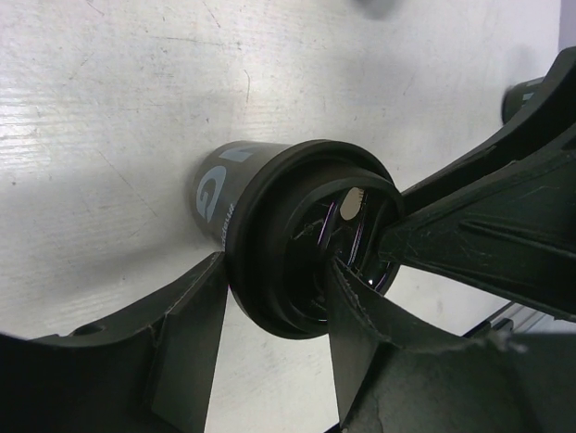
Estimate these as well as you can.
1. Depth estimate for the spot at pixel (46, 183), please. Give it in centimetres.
17.7 cm.
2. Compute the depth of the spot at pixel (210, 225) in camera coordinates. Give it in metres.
0.184 m.
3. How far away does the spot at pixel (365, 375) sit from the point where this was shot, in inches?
2.7 in.
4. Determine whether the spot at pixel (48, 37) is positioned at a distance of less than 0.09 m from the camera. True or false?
False.
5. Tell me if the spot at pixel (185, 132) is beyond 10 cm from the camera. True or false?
True.
